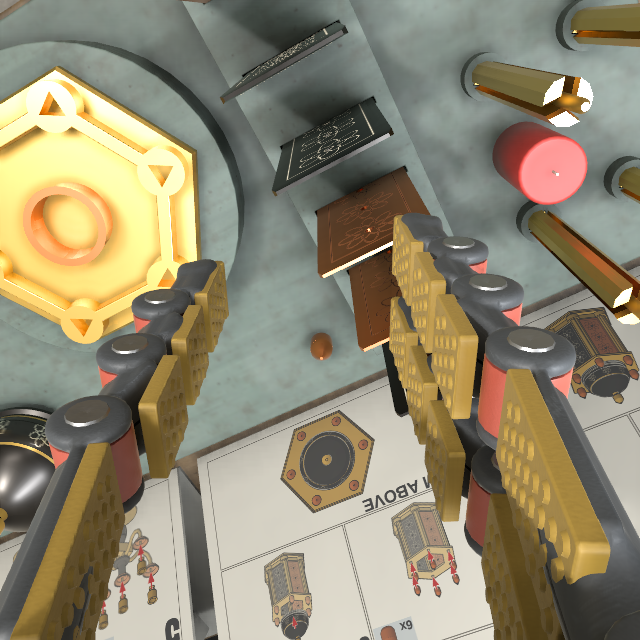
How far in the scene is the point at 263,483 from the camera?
46.7 cm

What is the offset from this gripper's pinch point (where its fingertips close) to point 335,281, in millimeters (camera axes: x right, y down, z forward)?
(14, -25, 258)

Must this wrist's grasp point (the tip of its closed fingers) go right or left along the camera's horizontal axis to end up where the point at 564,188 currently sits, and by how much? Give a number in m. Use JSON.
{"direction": "right", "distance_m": 0.140}

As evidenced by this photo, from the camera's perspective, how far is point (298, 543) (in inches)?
17.01

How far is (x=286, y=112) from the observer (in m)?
0.350

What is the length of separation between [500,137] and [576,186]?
2.54 inches

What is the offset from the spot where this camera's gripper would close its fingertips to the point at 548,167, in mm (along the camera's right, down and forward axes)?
(129, -82, 165)

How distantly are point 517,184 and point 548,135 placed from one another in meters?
0.030

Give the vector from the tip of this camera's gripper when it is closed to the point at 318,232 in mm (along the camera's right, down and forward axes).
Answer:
(2, -47, 169)

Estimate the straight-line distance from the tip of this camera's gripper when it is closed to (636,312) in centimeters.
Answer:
17.7

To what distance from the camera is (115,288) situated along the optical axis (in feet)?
1.276

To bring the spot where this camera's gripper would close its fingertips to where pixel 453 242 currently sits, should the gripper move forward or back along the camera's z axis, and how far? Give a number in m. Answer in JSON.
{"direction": "back", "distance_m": 0.019}

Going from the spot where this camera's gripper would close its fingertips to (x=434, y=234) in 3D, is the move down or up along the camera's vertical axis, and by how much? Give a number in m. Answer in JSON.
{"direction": "up", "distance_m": 0.021}

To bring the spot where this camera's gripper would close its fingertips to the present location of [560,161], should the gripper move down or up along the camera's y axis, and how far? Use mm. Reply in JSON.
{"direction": "up", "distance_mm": 85}

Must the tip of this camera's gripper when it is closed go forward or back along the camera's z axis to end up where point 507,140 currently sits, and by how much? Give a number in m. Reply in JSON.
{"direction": "forward", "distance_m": 0.197}

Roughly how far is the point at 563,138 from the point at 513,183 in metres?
0.037

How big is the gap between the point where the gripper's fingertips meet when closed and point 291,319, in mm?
272

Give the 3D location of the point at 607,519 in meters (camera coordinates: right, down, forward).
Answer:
(0.032, 0.022, 0.068)

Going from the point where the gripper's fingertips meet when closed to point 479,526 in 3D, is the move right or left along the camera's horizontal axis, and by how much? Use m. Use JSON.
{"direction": "right", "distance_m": 0.034}

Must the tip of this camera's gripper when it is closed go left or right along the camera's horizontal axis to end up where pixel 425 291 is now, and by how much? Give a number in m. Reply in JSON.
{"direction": "right", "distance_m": 0.027}
